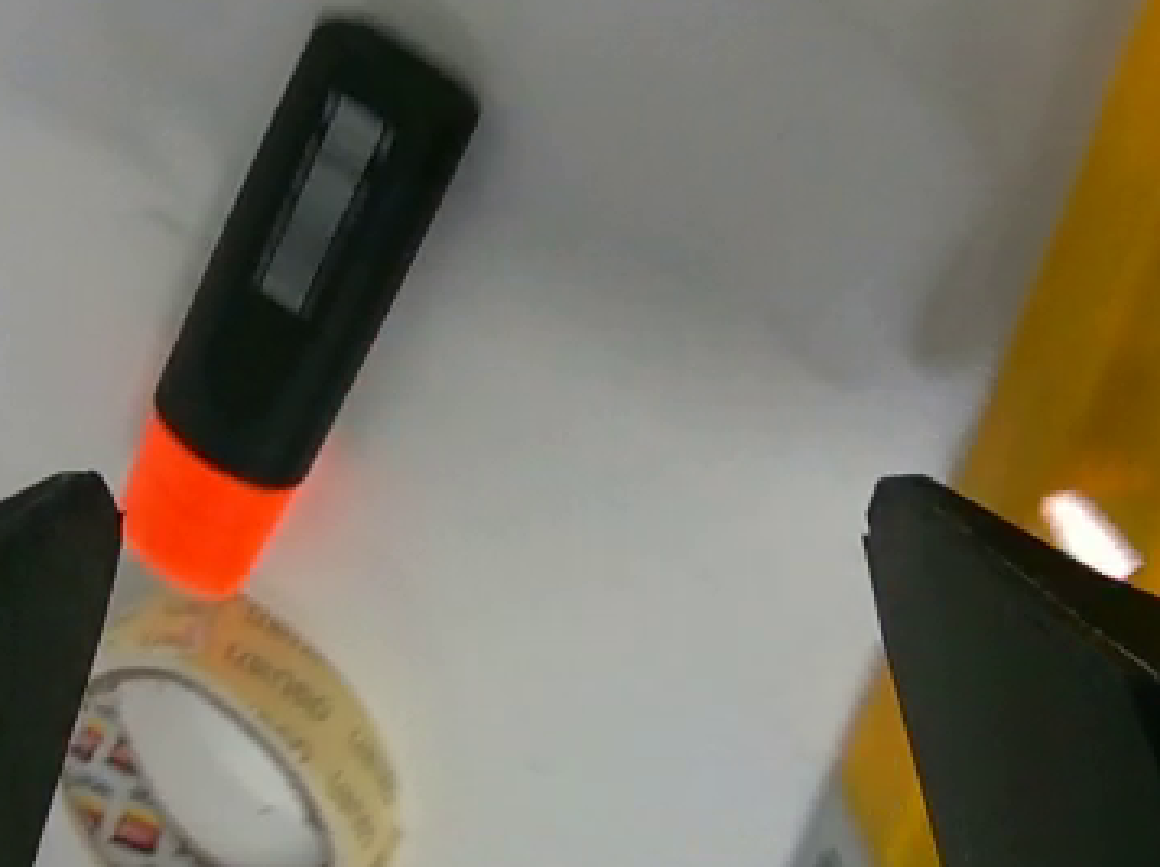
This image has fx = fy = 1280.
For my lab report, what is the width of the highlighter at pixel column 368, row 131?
0.025 meters
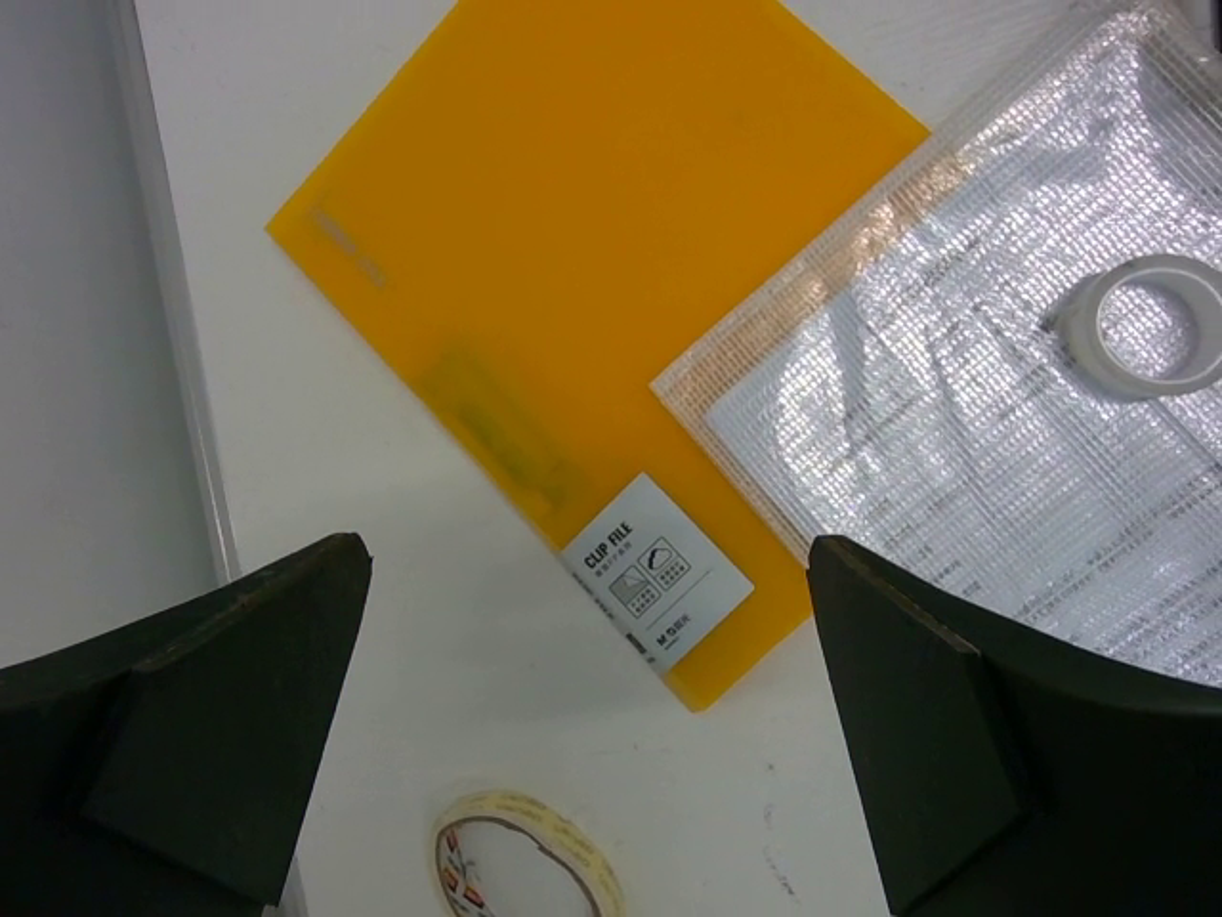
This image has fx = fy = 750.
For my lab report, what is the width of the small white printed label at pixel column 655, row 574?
0.069 meters
